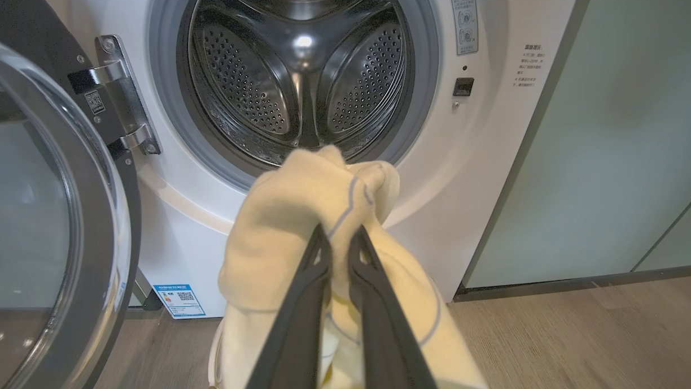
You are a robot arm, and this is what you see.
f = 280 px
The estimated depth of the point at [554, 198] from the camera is 45.1cm.
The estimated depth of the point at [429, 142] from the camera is 38.7cm.
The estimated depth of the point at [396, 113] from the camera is 38.6cm.
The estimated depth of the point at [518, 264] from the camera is 55.6cm.
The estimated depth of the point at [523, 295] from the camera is 67.7cm.
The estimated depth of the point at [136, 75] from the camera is 30.1cm.
